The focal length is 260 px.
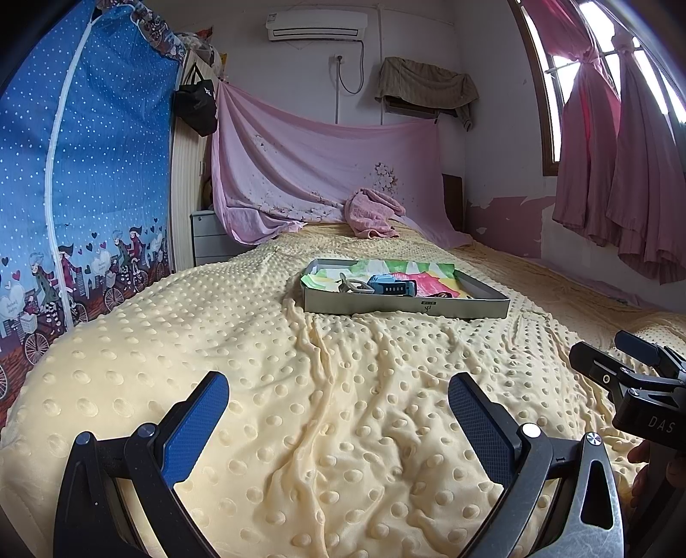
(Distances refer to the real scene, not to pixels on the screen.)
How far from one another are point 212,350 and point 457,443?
0.716 ft

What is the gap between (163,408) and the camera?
0.119m

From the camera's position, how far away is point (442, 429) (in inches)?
6.93

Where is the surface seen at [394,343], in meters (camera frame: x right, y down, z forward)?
(0.061, 0.049, 0.288)

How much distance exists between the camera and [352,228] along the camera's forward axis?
137.2cm

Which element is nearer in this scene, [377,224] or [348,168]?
[377,224]

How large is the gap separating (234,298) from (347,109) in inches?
75.03

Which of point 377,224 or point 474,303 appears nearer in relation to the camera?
point 474,303

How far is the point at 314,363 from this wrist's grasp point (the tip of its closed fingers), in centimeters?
11.9

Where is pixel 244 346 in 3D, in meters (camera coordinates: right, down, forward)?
(-0.092, 0.045, 0.243)

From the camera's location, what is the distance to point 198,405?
0.078 metres

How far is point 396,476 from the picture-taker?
0.472ft

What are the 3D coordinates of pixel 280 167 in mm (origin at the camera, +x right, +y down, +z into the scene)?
(-379, -852, 1532)

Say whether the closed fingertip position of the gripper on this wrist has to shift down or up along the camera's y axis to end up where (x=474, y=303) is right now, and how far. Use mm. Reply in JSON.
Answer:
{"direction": "up", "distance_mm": 29}

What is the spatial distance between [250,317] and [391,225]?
1.220m

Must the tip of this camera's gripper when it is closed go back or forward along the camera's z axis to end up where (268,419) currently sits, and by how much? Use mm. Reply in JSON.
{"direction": "forward", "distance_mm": 47}

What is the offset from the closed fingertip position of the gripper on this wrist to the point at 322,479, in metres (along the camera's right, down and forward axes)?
(-0.011, 0.082, 0.012)

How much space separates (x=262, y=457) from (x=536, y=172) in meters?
1.651

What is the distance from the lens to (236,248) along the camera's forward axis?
55.70 inches

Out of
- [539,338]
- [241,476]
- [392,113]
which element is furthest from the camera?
[392,113]

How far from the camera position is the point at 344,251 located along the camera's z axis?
88.2cm

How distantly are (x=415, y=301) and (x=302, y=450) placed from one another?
0.272 meters

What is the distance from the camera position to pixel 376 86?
1539 mm

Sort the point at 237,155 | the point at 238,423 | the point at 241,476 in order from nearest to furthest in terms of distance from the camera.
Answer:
the point at 241,476 → the point at 238,423 → the point at 237,155

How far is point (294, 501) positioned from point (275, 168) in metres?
1.730

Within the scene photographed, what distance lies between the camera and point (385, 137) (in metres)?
1.674
